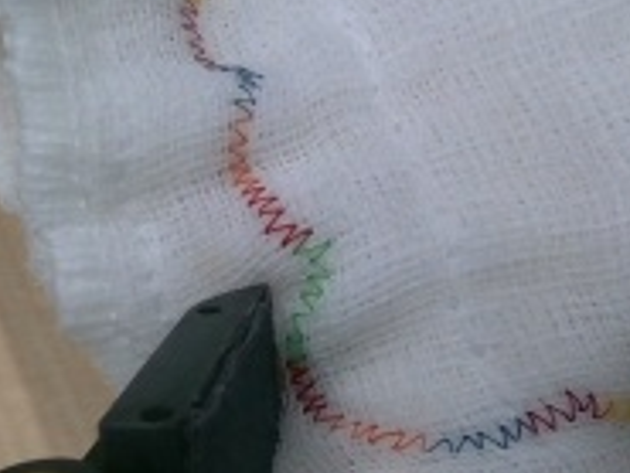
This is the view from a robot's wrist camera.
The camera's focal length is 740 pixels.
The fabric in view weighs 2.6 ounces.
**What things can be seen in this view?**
White cloth, multicoloured zigzag stitching, black gripper finger, tan surface

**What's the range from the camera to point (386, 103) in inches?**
4.4 in

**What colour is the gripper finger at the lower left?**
The gripper finger is black.

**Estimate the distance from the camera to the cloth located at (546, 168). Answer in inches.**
4.1 in

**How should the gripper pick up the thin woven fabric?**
Pinch a fold gently, avoid snagging

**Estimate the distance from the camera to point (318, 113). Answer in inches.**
4.4 in

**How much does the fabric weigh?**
2.6 ounces

